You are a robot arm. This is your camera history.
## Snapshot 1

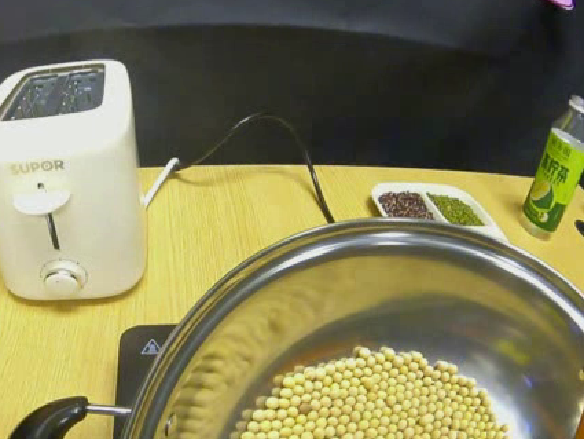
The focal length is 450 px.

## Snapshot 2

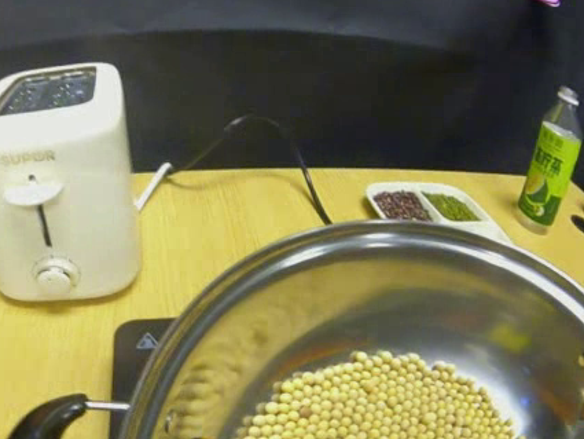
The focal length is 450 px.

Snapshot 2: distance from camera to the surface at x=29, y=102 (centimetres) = 25
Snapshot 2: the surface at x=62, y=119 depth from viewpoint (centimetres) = 23
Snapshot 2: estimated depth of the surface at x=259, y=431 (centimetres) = 19
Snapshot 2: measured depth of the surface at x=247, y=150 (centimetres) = 58
